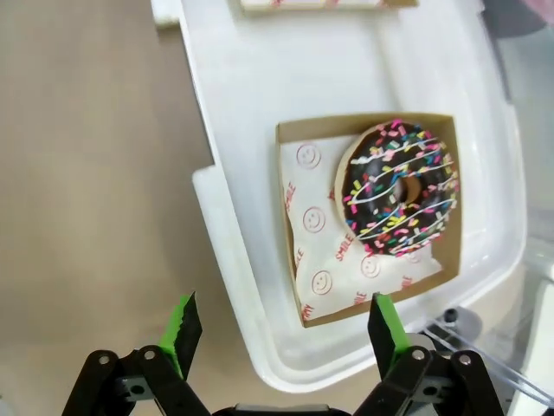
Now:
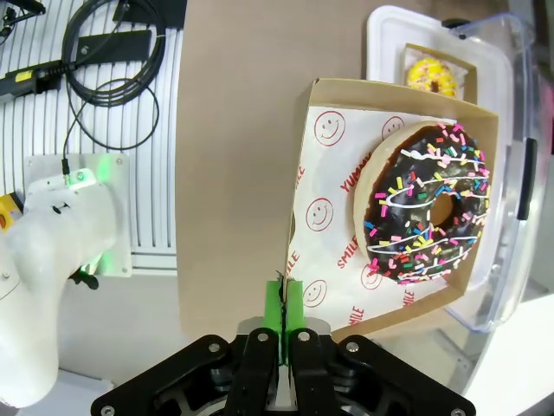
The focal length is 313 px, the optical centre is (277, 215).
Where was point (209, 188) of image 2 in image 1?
out of view
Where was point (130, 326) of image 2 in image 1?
hidden
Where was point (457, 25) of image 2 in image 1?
out of view
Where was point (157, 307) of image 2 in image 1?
hidden
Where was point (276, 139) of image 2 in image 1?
[20, 142]
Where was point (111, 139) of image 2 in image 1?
out of view
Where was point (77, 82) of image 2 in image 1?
out of view
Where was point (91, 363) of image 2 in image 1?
out of view
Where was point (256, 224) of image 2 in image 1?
[48, 305]
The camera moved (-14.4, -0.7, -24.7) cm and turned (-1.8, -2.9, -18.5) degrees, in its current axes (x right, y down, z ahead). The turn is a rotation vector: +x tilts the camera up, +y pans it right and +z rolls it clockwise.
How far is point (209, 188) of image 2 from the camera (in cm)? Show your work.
Same point in image 1: out of view, so can't triangulate
Estimated depth ≈ 41.8 cm
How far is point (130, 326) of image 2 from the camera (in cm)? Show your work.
Same point in image 1: hidden, so can't triangulate
Estimated depth ≈ 144.9 cm
